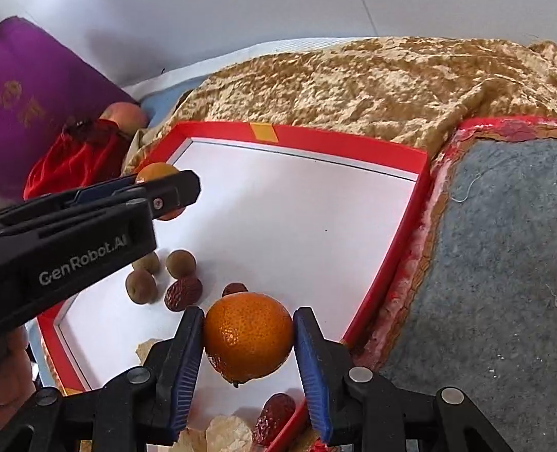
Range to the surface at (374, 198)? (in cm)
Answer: 19.3cm.
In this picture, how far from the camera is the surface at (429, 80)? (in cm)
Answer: 21.9cm.
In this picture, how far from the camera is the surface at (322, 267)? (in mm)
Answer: 183mm.
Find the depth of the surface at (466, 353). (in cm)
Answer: 12.6cm.
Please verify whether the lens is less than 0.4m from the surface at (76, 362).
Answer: Yes.
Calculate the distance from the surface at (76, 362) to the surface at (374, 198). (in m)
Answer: 0.280m.
